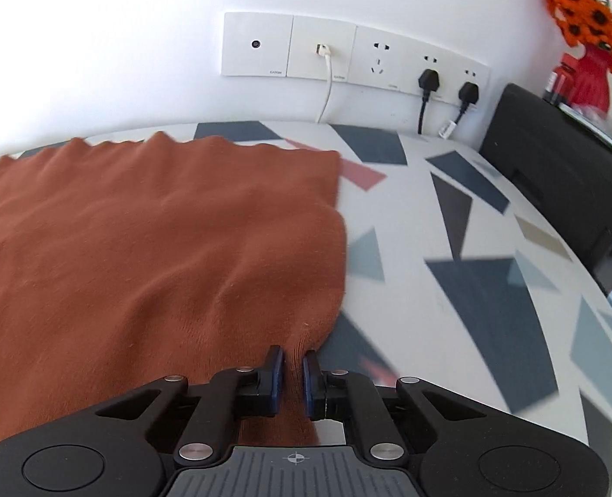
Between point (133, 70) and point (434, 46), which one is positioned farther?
point (434, 46)

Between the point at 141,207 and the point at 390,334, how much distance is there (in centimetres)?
18.5

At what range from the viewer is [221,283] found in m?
0.166

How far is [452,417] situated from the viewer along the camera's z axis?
6.9 cm

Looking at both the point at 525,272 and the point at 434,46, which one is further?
the point at 434,46

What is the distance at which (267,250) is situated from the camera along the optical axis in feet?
0.605

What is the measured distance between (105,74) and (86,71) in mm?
29

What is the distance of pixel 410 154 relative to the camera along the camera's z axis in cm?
41.3

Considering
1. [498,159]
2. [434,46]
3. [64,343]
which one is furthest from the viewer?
[498,159]

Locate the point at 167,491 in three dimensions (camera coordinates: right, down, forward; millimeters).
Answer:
(-23, 41, 40)

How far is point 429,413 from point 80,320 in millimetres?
165

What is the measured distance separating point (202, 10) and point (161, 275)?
0.346 metres

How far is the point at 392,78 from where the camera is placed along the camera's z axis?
42.6 cm

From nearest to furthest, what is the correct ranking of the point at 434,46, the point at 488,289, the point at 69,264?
1. the point at 69,264
2. the point at 488,289
3. the point at 434,46

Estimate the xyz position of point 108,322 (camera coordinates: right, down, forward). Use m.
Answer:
(-0.100, 0.035, 0.140)

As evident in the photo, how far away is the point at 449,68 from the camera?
16.79 inches

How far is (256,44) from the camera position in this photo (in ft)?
1.165

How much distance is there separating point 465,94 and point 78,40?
0.570 meters

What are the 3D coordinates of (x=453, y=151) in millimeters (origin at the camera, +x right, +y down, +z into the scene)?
(234, -158, 466)

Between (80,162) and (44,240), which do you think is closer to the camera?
(44,240)

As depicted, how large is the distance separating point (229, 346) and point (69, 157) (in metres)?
0.263

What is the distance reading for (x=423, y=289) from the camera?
22.9cm

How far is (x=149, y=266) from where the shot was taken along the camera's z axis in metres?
0.171
